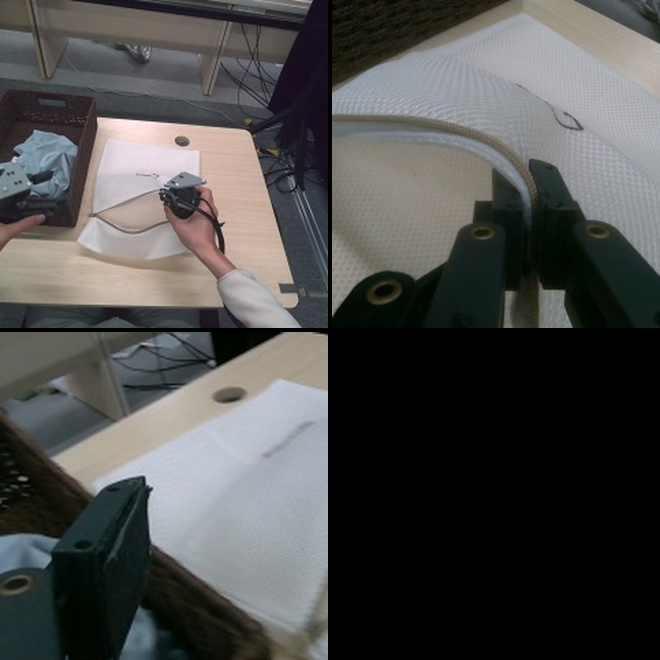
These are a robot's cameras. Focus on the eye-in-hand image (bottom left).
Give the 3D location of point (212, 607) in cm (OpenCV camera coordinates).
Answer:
(2.2, 4.9, 17.5)

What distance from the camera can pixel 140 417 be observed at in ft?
1.850

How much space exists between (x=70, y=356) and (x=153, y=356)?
17.51 inches

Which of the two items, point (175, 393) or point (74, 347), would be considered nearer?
point (175, 393)

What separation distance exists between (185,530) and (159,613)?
0.118 m

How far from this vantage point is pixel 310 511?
25.9cm

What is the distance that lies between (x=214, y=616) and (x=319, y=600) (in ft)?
0.301

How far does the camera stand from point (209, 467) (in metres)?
0.436

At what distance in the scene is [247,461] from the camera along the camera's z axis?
16.84 inches

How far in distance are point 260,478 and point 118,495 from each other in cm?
23.2

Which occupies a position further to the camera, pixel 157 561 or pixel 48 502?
pixel 48 502

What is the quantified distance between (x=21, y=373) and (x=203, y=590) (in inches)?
62.07

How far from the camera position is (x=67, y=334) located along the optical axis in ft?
5.212

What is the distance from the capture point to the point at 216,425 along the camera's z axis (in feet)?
1.625

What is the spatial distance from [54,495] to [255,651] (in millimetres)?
251

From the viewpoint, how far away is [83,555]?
2.78 inches

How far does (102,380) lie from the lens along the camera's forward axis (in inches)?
70.34

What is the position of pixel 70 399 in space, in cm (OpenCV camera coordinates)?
(-49.0, -52.3, 221.8)

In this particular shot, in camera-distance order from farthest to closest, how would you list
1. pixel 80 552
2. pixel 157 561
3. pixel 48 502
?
pixel 48 502
pixel 157 561
pixel 80 552

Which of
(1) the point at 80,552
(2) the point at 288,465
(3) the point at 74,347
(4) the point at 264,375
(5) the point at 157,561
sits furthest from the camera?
(3) the point at 74,347

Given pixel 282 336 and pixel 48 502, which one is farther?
pixel 282 336

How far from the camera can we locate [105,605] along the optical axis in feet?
0.239

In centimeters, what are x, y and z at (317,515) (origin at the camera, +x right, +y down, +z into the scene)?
(10.2, 1.3, 25.3)
